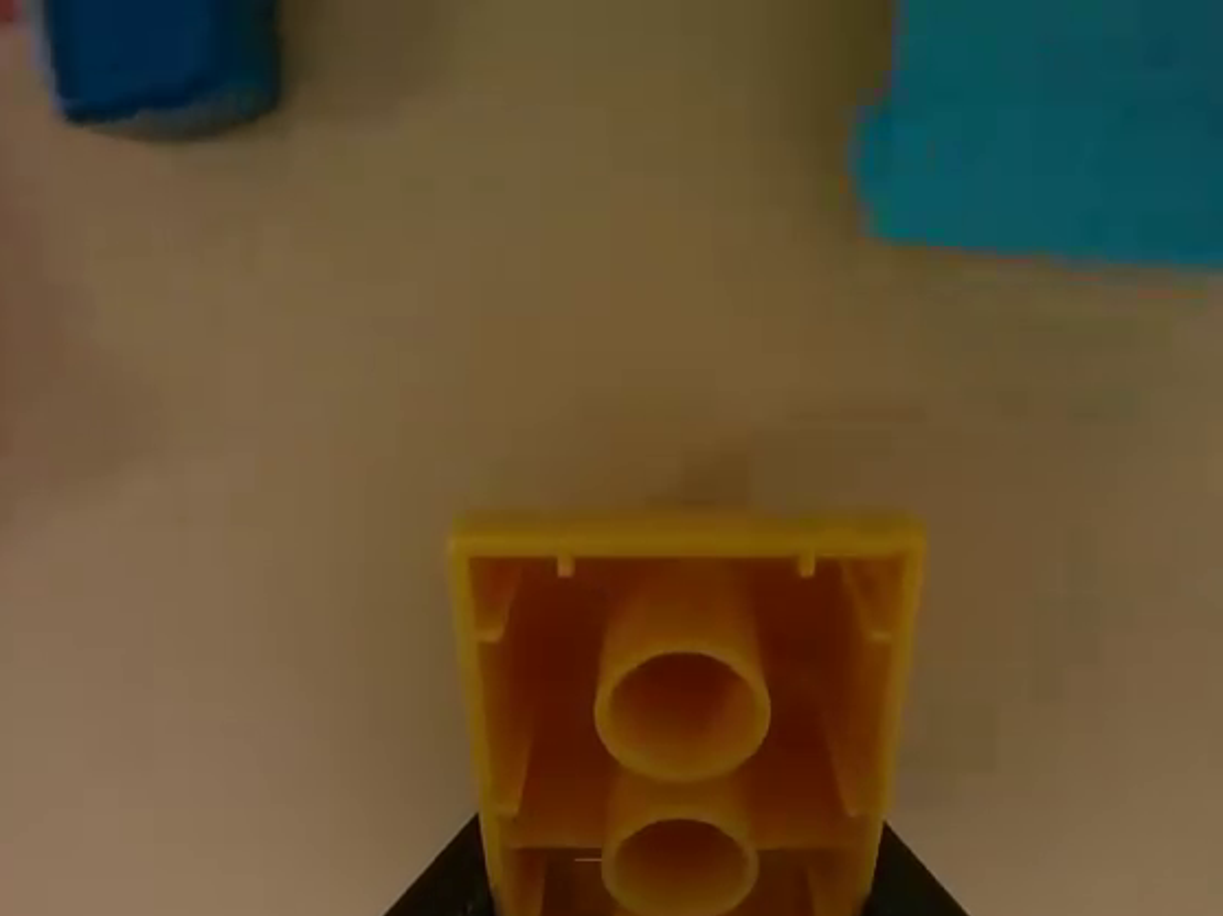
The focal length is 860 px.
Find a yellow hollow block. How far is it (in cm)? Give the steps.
Location: (690, 539)
Edge pixels: (479, 783), (890, 783)
Apparent size = 890 − 479 = 411 px
Physical size ≈ 3.4 cm
Depth = focal length × physical size / apparent size = 860 × 3.4 / 411 = 7.1 cm
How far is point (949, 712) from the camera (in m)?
0.10
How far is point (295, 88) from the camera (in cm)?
7.6
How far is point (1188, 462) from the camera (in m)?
0.09
